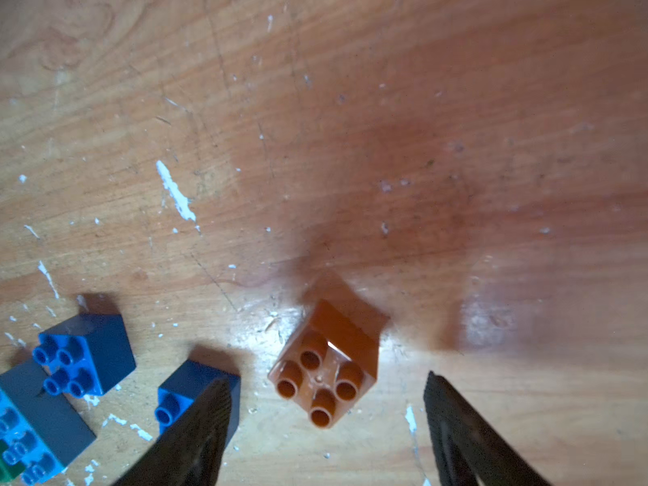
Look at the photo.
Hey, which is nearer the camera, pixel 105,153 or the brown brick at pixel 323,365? brown brick at pixel 323,365
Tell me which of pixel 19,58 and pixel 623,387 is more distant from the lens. pixel 19,58
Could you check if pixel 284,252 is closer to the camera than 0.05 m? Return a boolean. False
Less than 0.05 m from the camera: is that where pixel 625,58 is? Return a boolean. False
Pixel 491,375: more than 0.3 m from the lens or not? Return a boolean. False
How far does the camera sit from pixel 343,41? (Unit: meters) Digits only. 0.091
